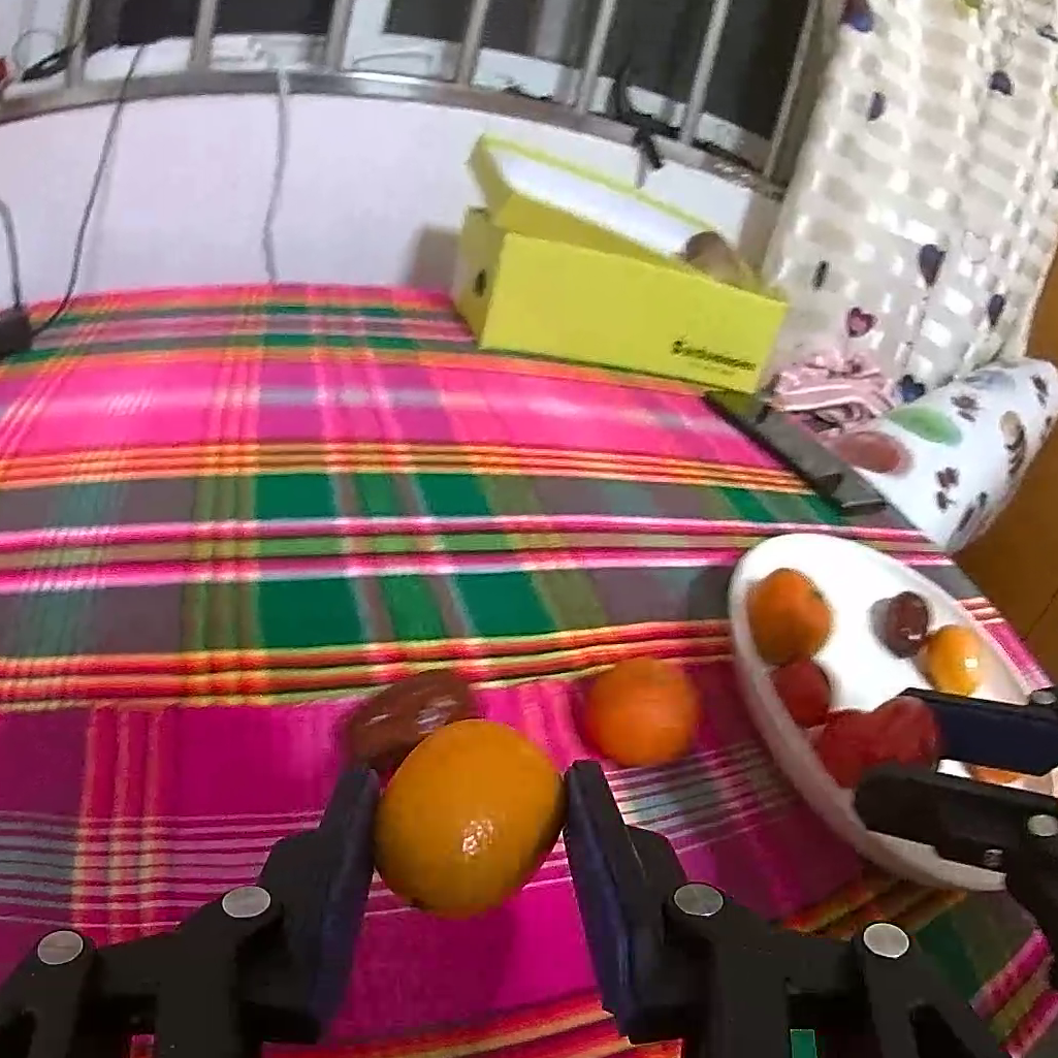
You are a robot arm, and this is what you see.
closer to viewer the orange at (472, 808) vs the yellow box at (541, 296):
the orange
width across the orange at (472, 808):
3.0 centimetres
